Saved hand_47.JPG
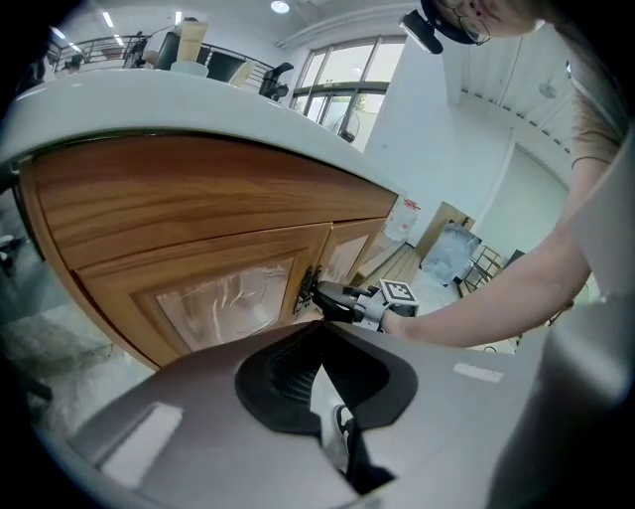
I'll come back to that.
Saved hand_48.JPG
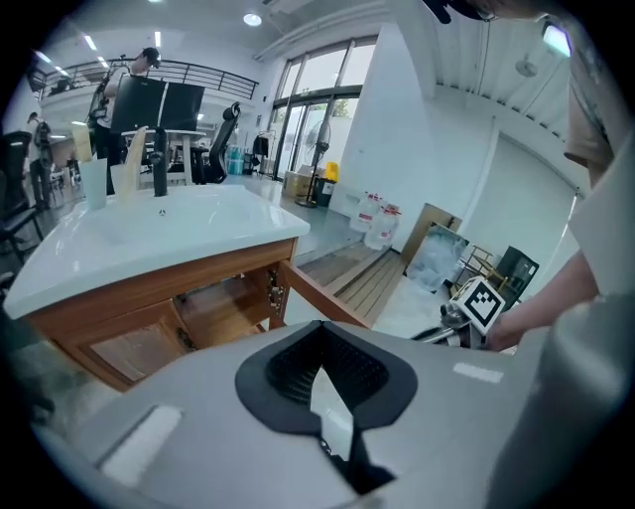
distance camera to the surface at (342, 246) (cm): 161.5
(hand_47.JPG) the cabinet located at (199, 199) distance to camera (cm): 9.0
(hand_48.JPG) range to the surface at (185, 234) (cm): 19.8
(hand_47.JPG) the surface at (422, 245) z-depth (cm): 229.1
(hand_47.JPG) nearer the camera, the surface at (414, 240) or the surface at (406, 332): surface at (406, 332)
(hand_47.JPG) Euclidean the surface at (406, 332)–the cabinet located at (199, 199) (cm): 30.8
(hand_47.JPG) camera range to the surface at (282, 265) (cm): 20.5
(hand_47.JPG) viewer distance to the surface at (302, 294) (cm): 28.9
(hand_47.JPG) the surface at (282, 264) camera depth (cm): 20.4
